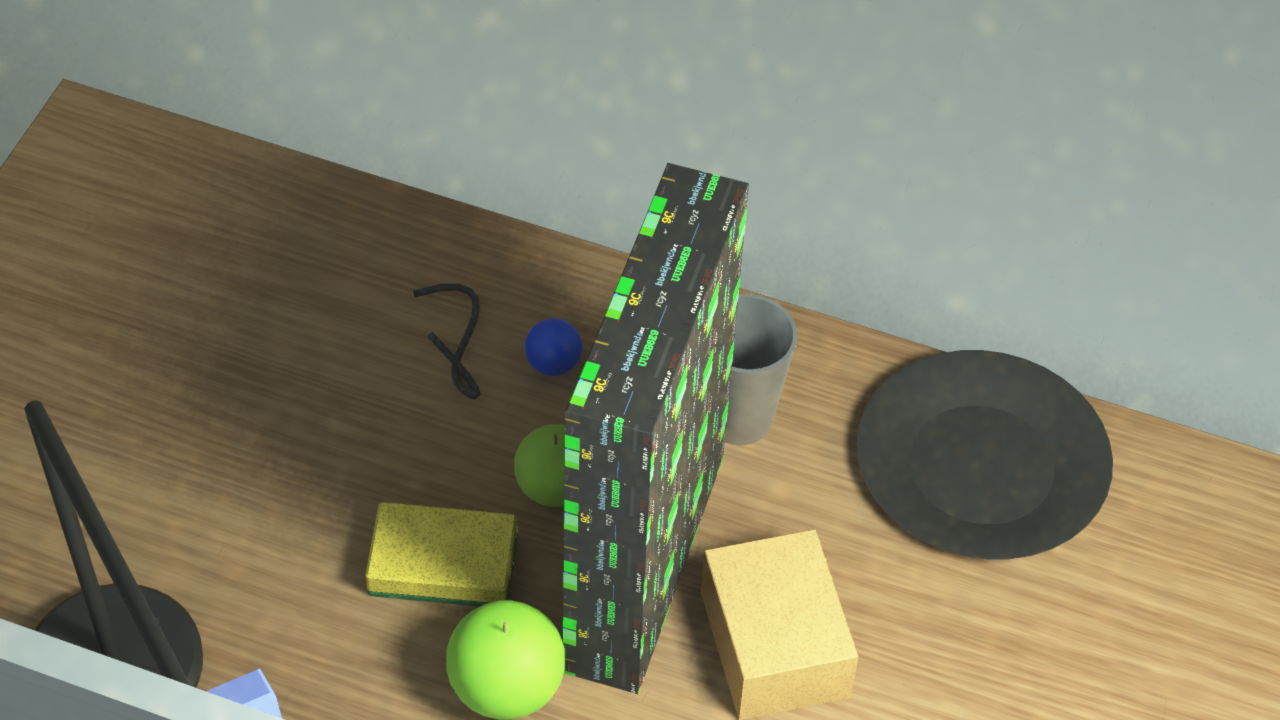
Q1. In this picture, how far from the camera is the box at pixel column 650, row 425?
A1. Approx. 157 centimeters.

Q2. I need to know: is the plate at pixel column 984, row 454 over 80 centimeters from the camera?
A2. Yes.

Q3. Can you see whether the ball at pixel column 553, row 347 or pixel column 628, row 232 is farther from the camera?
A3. Pixel column 628, row 232.

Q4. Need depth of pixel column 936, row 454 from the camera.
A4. Approx. 194 centimeters.

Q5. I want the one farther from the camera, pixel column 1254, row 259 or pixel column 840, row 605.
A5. Pixel column 1254, row 259.

